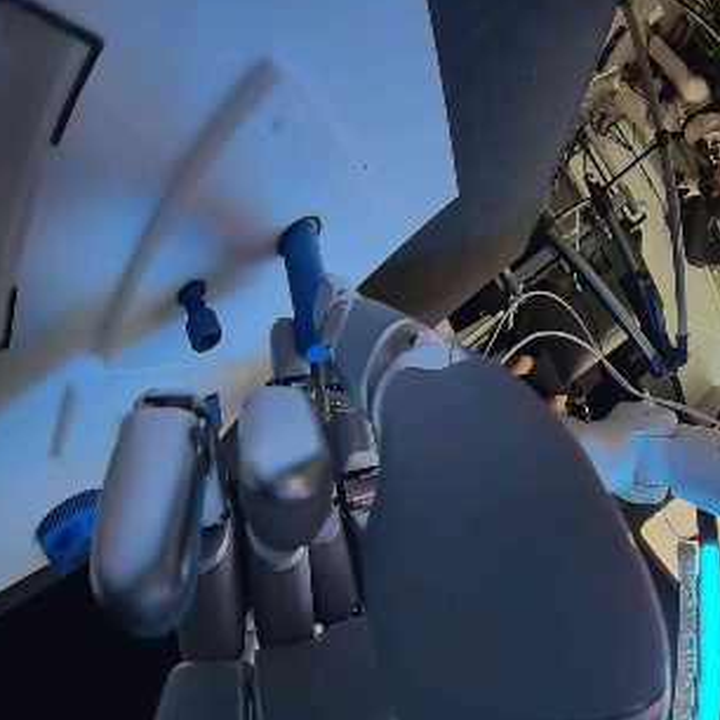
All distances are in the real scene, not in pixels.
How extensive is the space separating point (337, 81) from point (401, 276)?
20.6 centimetres

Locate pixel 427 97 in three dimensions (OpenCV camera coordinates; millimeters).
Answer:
(26, -94, 124)

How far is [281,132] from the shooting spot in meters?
0.10

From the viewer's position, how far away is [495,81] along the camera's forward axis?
0.445 feet

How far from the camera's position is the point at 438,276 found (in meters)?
0.37

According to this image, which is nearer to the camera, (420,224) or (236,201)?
(236,201)

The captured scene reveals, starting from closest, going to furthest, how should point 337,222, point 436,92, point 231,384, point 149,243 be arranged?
point 149,243 → point 436,92 → point 337,222 → point 231,384

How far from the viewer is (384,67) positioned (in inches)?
3.94

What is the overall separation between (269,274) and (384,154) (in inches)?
2.79

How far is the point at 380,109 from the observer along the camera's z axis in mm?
117

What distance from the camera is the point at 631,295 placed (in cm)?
51.8

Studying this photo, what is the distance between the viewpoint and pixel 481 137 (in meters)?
0.18

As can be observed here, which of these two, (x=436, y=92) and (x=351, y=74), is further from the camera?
(x=436, y=92)

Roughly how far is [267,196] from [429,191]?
11.7cm

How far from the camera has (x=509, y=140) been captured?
0.634 ft

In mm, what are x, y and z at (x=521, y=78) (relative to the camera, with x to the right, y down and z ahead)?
(83, -132, 141)

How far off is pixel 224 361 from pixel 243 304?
45 millimetres

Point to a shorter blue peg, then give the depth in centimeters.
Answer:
(198, 314), 11.7 centimeters
